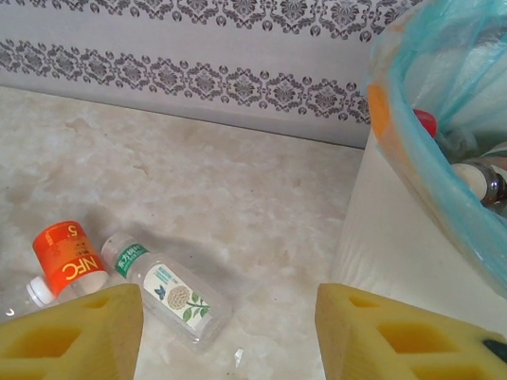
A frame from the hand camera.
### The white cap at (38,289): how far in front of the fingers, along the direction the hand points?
That'd be 23.7 centimetres.

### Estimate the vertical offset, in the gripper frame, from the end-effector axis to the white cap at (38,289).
Move the gripper 23.2 centimetres down.

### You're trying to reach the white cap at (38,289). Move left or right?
I'm going with left.

